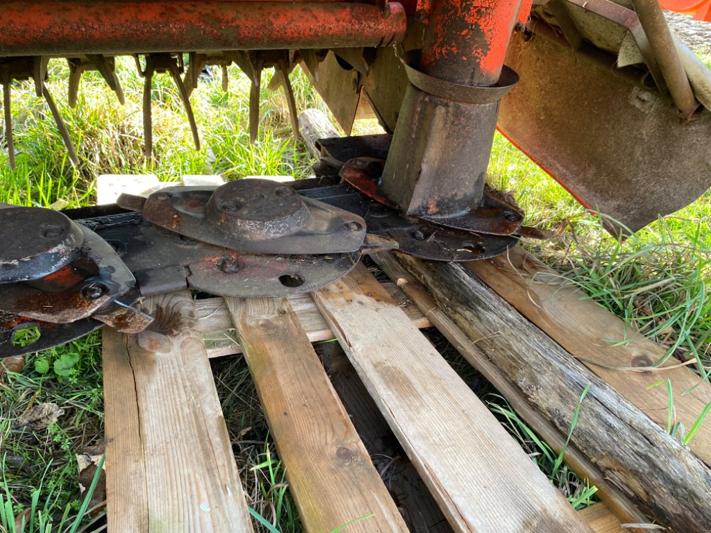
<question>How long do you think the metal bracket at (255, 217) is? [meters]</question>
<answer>0.387 meters</answer>
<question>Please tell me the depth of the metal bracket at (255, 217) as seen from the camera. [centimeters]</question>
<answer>125.7 centimeters</answer>
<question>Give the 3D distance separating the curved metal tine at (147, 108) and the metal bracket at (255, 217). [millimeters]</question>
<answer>431 millimeters</answer>
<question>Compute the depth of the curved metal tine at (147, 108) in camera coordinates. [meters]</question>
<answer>1.541 meters</answer>
